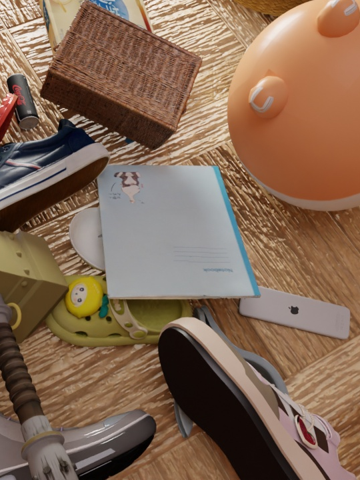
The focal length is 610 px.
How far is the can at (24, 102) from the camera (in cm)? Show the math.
Opposite edges: (14, 74), (30, 129)
Actual span across the view: about 8.4 cm
Span in the image = sqrt((30 - 14)^2 + (129 - 74)^2) = 57 px
Distance from the camera = focal length * actual span / span in the image = 610 * 8.4 / 57 = 89.9 cm
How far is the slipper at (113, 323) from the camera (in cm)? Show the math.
Opposite edges: (65, 278), (191, 314)
Actual span across the view: about 16.1 cm
Span in the image = sqrt((191 - 65)^2 + (314 - 278)^2) = 131 px
Distance from the camera = focal length * actual span / span in the image = 610 * 16.1 / 131 = 75.0 cm
